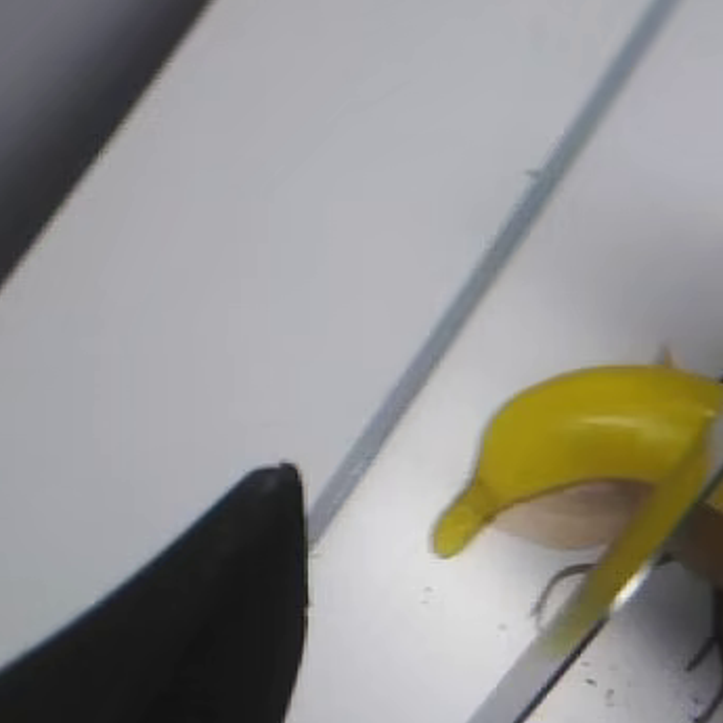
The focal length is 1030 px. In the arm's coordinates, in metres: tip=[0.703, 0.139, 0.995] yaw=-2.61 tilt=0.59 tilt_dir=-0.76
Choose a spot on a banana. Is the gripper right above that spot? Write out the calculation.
Banana: pixel (625, 426)
Spot straight below the gripper: (630, 517)
Error right in the image ≈ 0.000 m
Error up in the image ≈ 0.026 m
Image right, in the arm's axes = (cos(yaw), sin(yaw)) = (cos(-2.61), sin(-2.61)) = (-0.862, -0.507)
Image up, in the arm's axes = (-sin(yaw), cos(yaw)) = (0.507, -0.862)
Move = error right × image right + error up × image up = 0.000 × (-0.862, -0.507) + 0.026 × (0.507, -0.862) = (0.013, -0.022) m
Goal = tip + move = (0.703, 0.139) + (0.013, -0.022) = (0.716, 0.117) m
Distance to move = √(0.013² + (-0.022)²) = 0.026 m
Lined up (within 0.02 m)? 0.026 ≥ 0.02, so no
